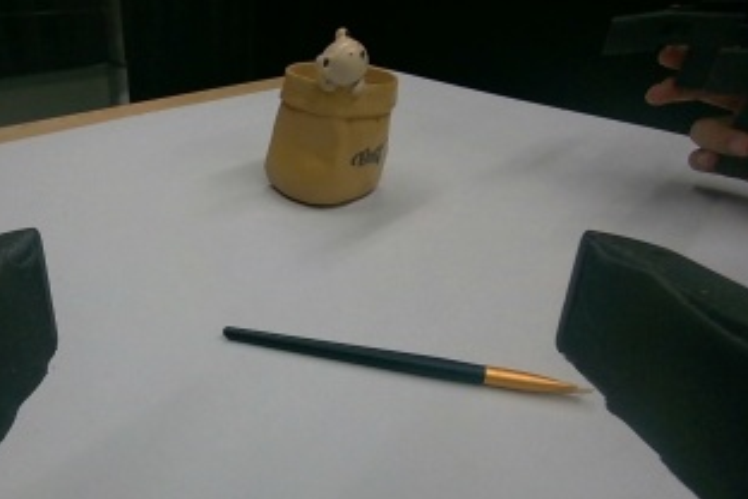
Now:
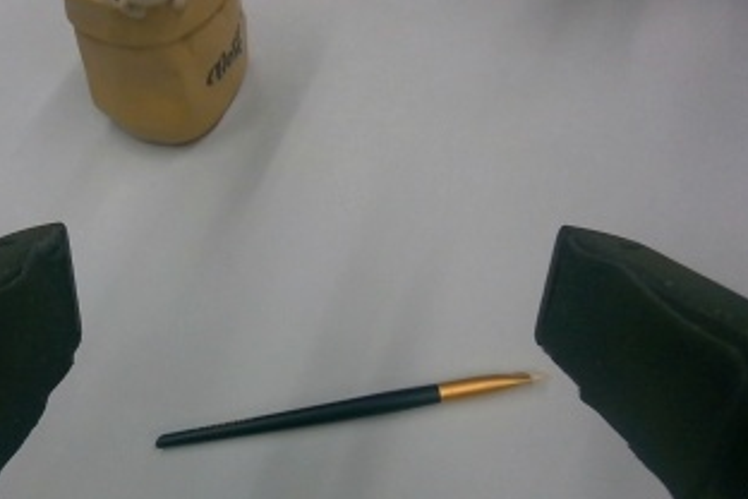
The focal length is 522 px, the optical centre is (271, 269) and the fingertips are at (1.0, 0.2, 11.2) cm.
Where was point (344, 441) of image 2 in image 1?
[387, 390]
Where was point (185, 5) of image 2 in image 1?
[359, 95]
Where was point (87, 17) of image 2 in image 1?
[293, 90]
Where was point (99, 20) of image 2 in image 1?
[301, 91]
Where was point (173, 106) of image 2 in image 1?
[322, 165]
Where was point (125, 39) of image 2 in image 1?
[312, 107]
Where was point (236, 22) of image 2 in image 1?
[382, 140]
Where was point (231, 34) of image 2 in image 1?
[376, 143]
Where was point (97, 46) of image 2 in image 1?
[289, 114]
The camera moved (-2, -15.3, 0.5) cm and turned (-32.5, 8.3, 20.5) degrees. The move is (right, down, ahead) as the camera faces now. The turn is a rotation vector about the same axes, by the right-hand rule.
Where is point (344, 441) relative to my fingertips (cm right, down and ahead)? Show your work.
Same point in image 1: (387, 390)
Lens distortion: small
Corrected for the turn = (387, 390) rotated by (32.5, -8.3, -20.5) degrees = (294, 54)
Shift in y = 54 − 441 = -387 px
Pixels from centre = 54 − 269 = -215 px
Depth = (focal length × move down − pixels from centre × move ahead) ÷ shift = (522 × (-15.3) − (-215) × 0.5) ÷ (-387) = (-7986.6 − (-107.5)) ÷ (-387) = -7879.1 ÷ (-387) = 20.4 cm
Right of the camera = (x − centre x) × depth ÷ focal length = (344 − 271) × 20.4 ÷ 522 = 2.9 cm
Down from the camera = (y − centre y) × depth ÷ focal length = (441 − 269) × 20.4 ÷ 522 = 6.7 cm
Offset = (right, down, depth) − fingertips = (2.9, 6.7, 20.4) − (1.0, 0.2, 11.2) = (1.9, 6.5, 9.2) cm
Is that point where the fingertips would close? no
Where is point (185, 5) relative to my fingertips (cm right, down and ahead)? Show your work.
Same point in image 1: (359, 95)
Lens distortion: small
Corrected for the turn = (359, 95) rotated by (32.5, -8.3, -20.5) degrees = (135, -383)
Shift in y = -383 − 5 = -388 px
Pixels from centre = -383 − 269 = -652 px
Depth = (focal length × move down − pixels from centre × move ahead) ÷ shift = (522 × (-15.3) − (-652) × 0.5) ÷ (-388) = (-7986.6 − (-326)) ÷ (-388) = -7660.6 ÷ (-388) = 19.7 cm
Right of the camera = (x − centre x) × depth ÷ focal length = (185 − 271) × 19.7 ÷ 522 = -3.2 cm
Down from the camera = (y − centre y) × depth ÷ focal length = (5 − 269) × 19.7 ÷ 522 = -10.0 cm
Offset = (right, down, depth) − fingertips = (-3.2, -10.0, 19.7) − (1.0, 0.2, 11.2) = (-4.2, -10.2, 8.5) cm
Is that point where the fingertips would close? no
